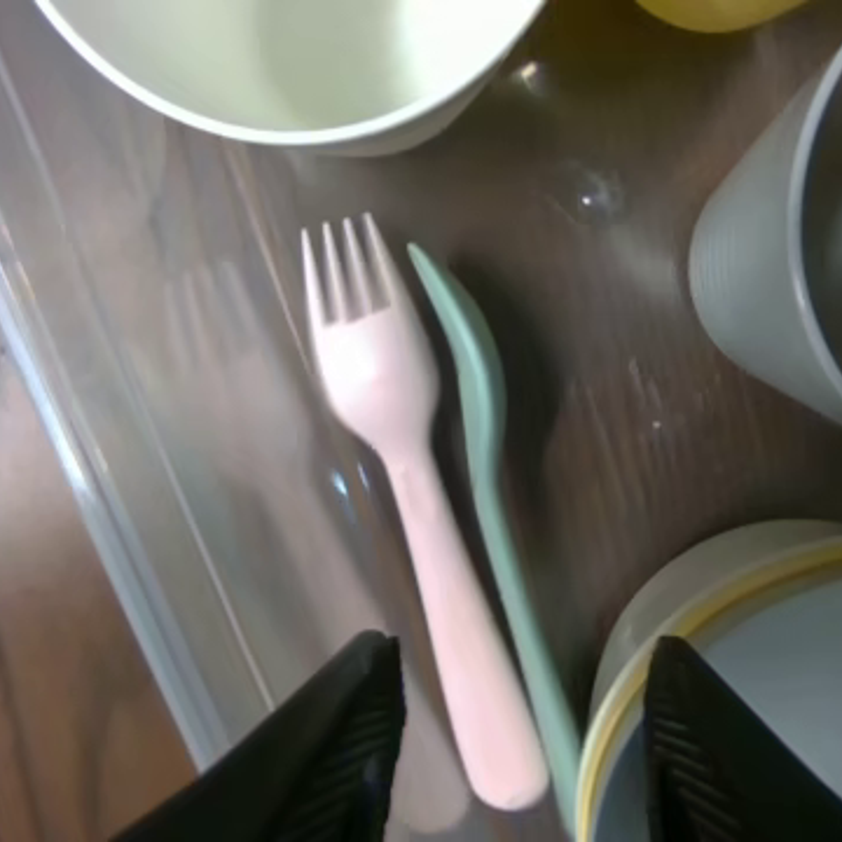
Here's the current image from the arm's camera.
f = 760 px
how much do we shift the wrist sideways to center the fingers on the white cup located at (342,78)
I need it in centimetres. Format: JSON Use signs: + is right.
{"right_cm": -4.1}
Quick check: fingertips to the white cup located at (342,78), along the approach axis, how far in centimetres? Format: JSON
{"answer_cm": 12.4}
